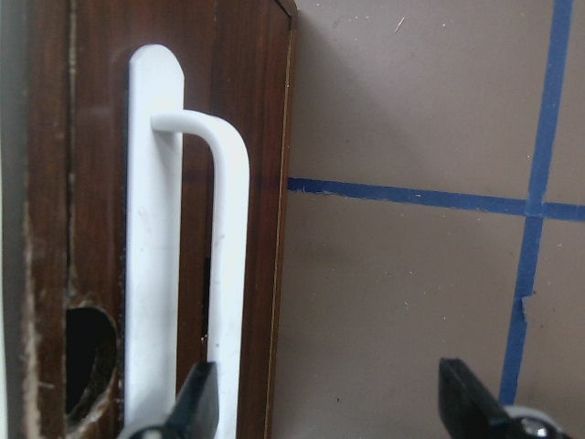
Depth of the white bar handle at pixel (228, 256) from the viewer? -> 6 inches, roughly.
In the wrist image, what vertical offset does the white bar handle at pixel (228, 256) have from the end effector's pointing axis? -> Approximately 2 inches up.
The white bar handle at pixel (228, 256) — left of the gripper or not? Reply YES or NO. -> YES.
